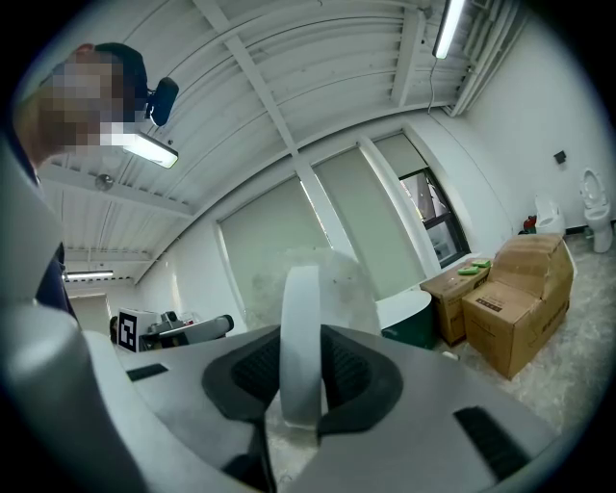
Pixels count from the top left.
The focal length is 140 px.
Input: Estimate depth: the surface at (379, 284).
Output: about 164.2 cm
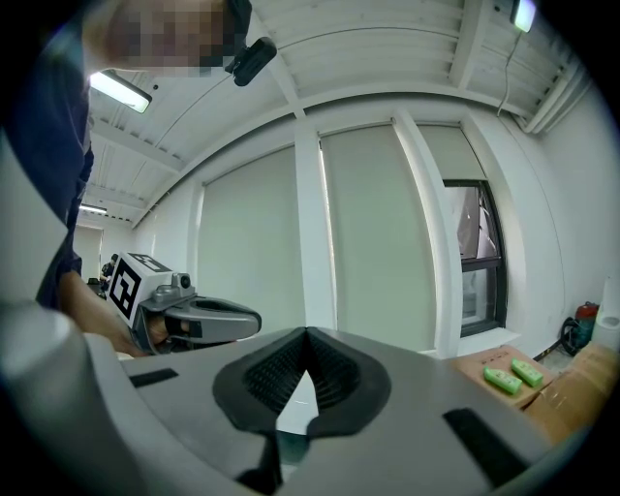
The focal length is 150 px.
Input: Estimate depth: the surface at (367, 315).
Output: about 100.2 cm
